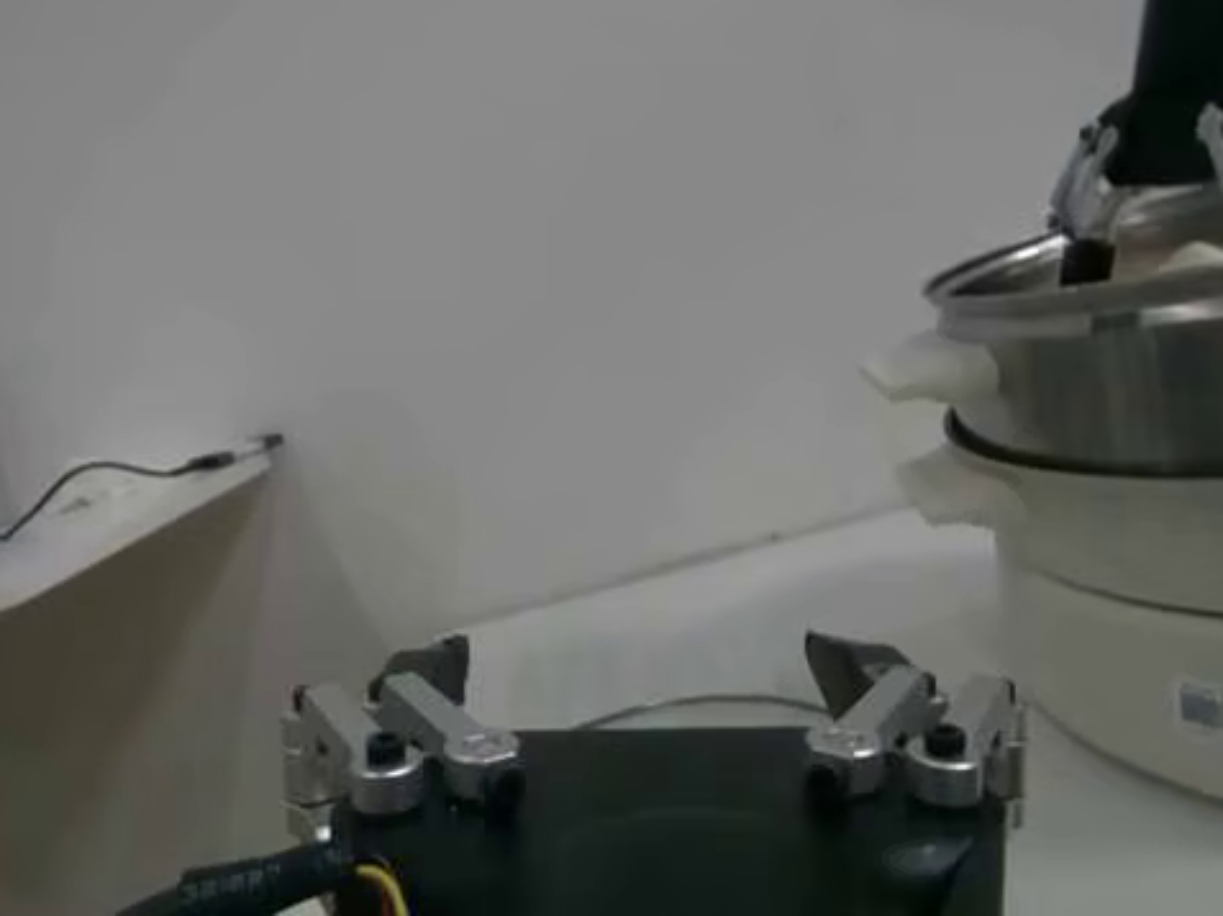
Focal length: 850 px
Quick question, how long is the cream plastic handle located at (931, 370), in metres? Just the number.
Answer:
0.061
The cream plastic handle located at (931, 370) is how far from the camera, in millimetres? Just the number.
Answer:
365
